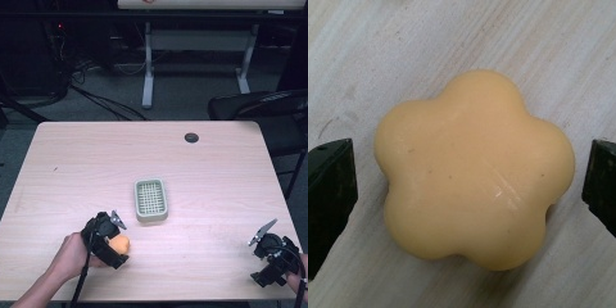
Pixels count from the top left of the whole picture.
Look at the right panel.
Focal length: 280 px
1. How wide do my fingers need to spread to hold the flower-shaped orange soap at pixel column 475, row 169? Roughly is fine.
6 centimeters
2. Estimate how far from the lens the flower-shaped orange soap at pixel column 475, row 169 is. Roughly is fine.
8 centimeters
